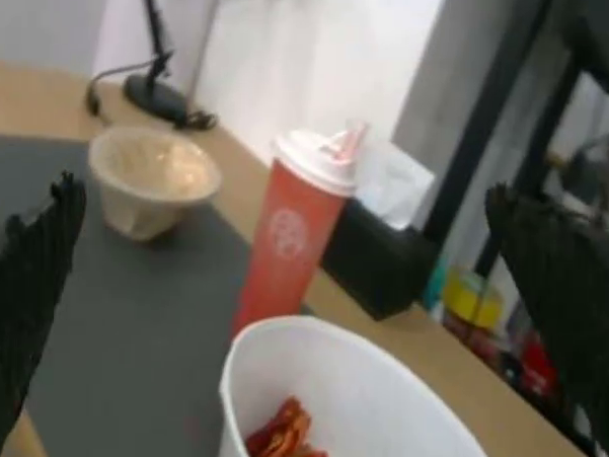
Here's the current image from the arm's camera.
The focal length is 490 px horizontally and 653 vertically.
What's the depth of the point at (597, 146) in this frame, in cm?
=> The z-distance from the camera to the point at (597, 146) is 238.7 cm.
Give the range difference of the point at (230, 54) relative to the point at (427, 254). I need it in cm.
=> Depth-wise, the point at (230, 54) exceeds the point at (427, 254) by 32.7 cm.
does the point at (255, 108) exceed 200 cm in distance from the camera
=> No
